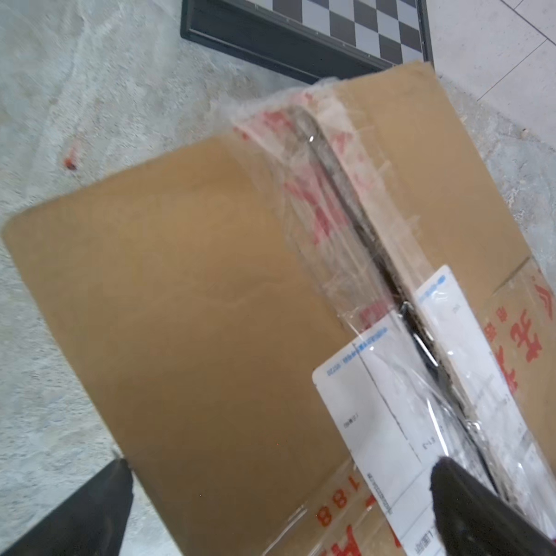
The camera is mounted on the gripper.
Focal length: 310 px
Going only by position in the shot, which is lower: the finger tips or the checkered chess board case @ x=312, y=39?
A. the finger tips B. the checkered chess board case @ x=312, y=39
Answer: A
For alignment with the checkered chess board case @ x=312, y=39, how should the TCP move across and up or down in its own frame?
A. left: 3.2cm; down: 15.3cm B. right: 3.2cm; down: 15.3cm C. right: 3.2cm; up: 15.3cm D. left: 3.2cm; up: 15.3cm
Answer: C
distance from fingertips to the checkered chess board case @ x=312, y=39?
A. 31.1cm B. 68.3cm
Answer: A
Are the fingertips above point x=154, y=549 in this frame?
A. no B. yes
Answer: B
